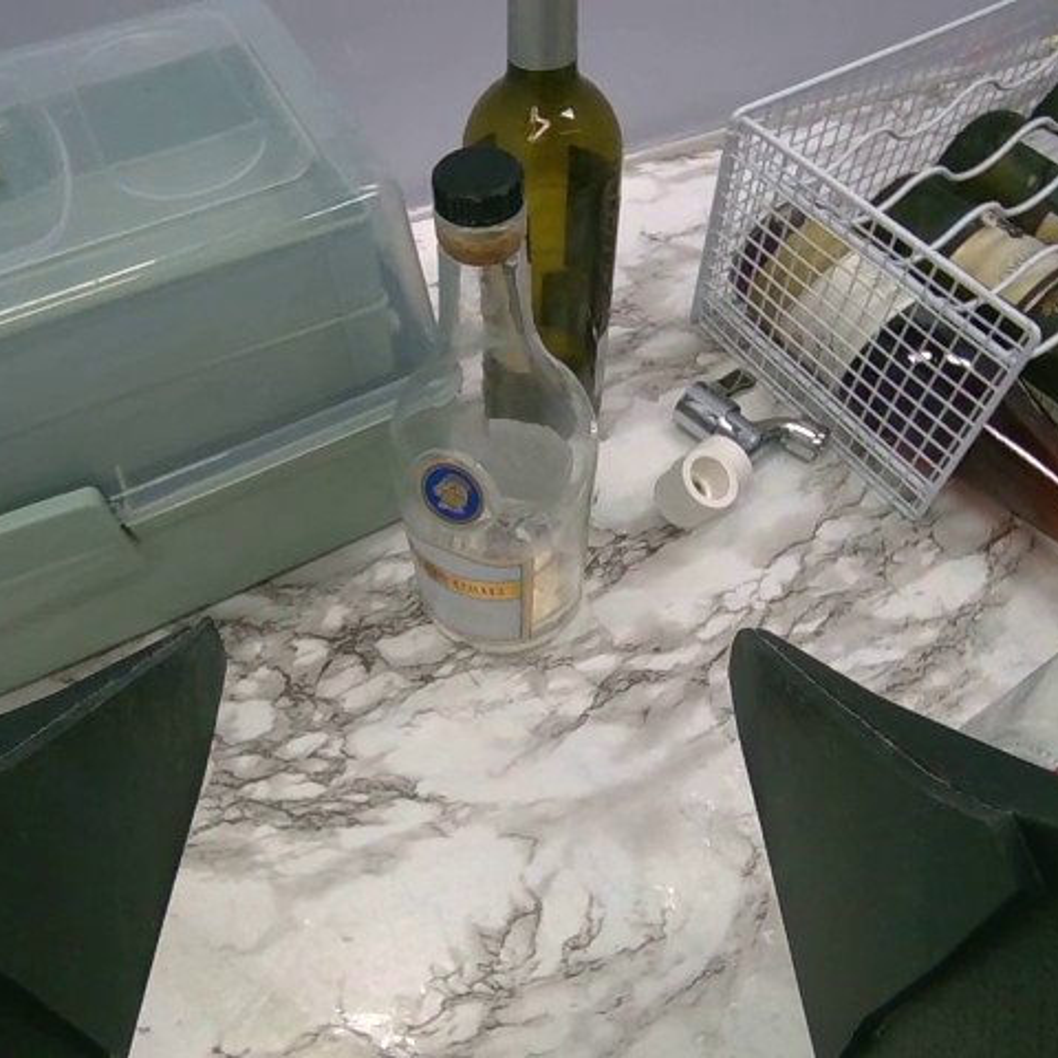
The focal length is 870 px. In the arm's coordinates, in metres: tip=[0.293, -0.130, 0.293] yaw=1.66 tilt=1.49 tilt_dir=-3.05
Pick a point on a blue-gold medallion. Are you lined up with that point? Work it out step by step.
Blue-gold medallion: pixel (450, 490)
Where the gripper would land if lowered vertically: (516, 953)
Error right in the picture ≈ -0.022 m
Error up in the picture ≈ 0.140 m
Picture right, in the arm's axes = (cos(yaw), sin(yaw)) = (cos(1.66), sin(1.66)) = (-0.089, 0.996)
Picture up, in the arm's axes = (-sin(yaw), cos(yaw)) = (-0.996, -0.089)
Move = error right × picture right + error up × picture up = -0.022 × (-0.089, 0.996) + 0.140 × (-0.996, -0.089) = (-0.137, -0.034) m
New position = tip + move = (0.293, -0.130) + (-0.137, -0.034) = (0.156, -0.164) m
Length of the move = √((-0.137)² + (-0.034)²) = 0.141 m
Lined up (within 0.02 m)? 0.141 ≥ 0.02, so no
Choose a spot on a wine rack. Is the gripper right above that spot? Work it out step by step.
Wine rack: pixel (799, 175)
Where the gripper would land if lowered vertically: (516, 953)
Error right in the picture ≈ 0.150 m
Error up in the picture ≈ 0.343 m
Picture right, in the arm's axes = (cos(yaw), sin(yaw)) = (cos(1.66), sin(1.66)) = (-0.089, 0.996)
Picture up, in the arm's axes = (-sin(yaw), cos(yaw)) = (-0.996, -0.089)
Move = error right × picture right + error up × picture up = 0.150 × (-0.089, 0.996) + 0.343 × (-0.996, -0.089) = (-0.355, 0.119) m
New position = tip + move = (0.293, -0.130) + (-0.355, 0.119) = (-0.062, -0.011) m
Length of the move = √((-0.355)² + 0.119²) = 0.374 m
Lined up (within 0.02 m)? 0.374 ≥ 0.02, so no
